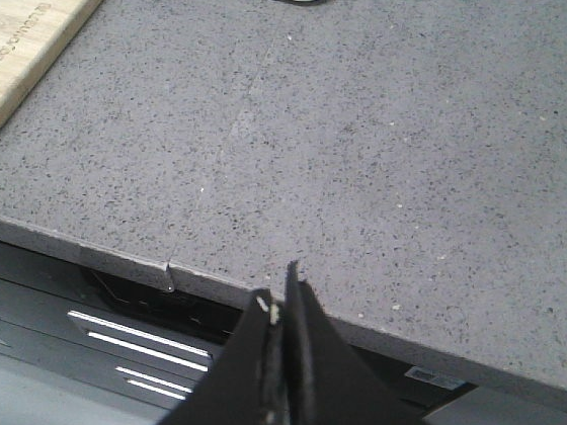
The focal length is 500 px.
Operator: What's the distance between the spot at pixel 506,301 and the spot at pixel 432,63 (meters)? No need to be exact.
Robot: About 0.21 m.
Operator: Tell me which of the spot at pixel 506,301 and the spot at pixel 432,63 sits nearer to the lens.
Robot: The spot at pixel 506,301.
Operator: Checking: how far is the spot at pixel 397,46 from my camera right now (meters)? No need to be exact.
Robot: About 0.43 m.
Operator: How much distance separates the camera from the spot at pixel 72,18 (meters)? No need to be exact.
Robot: About 0.40 m.
